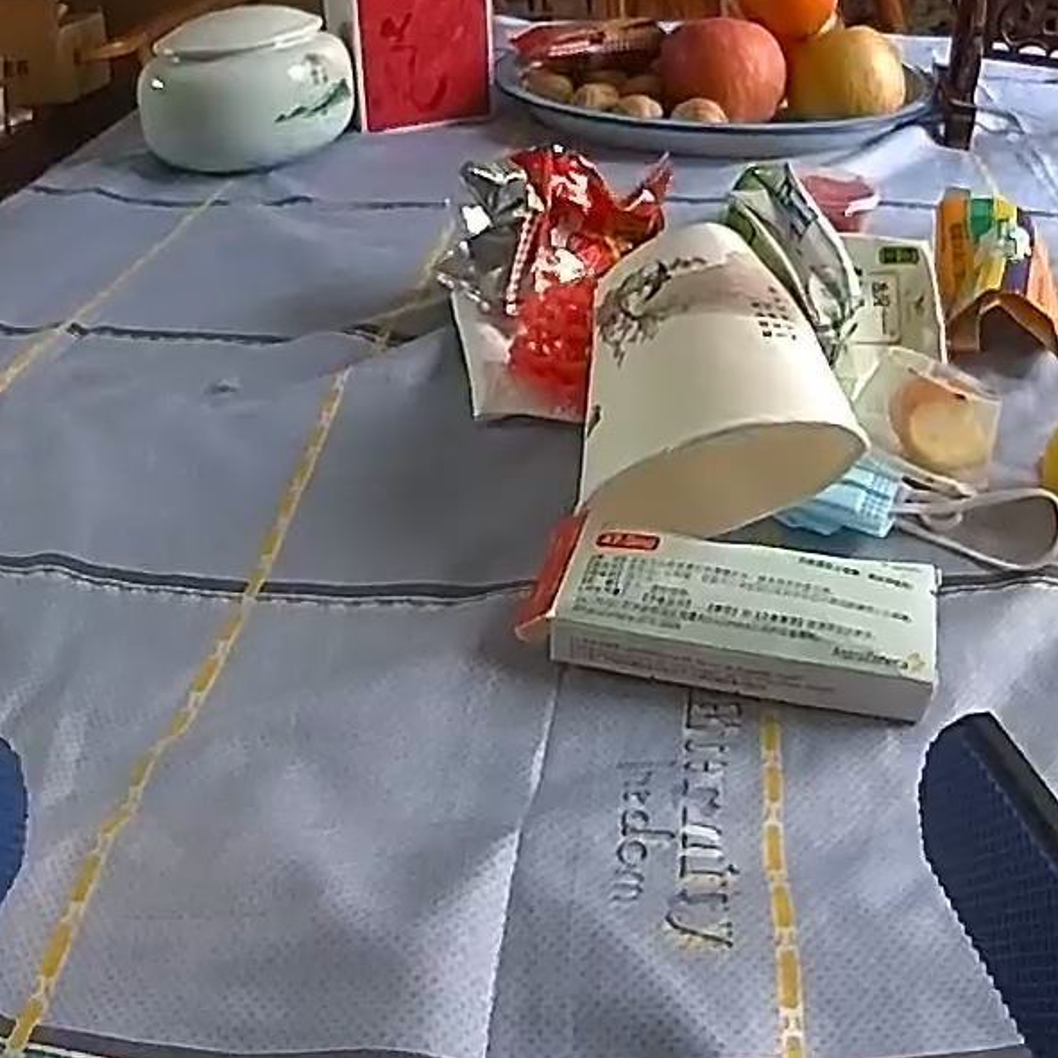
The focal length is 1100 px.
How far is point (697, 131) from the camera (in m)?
0.630
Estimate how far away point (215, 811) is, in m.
0.249
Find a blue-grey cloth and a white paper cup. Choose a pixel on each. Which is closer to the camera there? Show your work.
Blue-grey cloth: pixel (428, 976), depth ≈ 20.0 cm
White paper cup: pixel (716, 394), depth ≈ 29.8 cm
Comparison: 20.0 < 29.8
Closer to the camera: blue-grey cloth
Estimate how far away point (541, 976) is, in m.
0.200
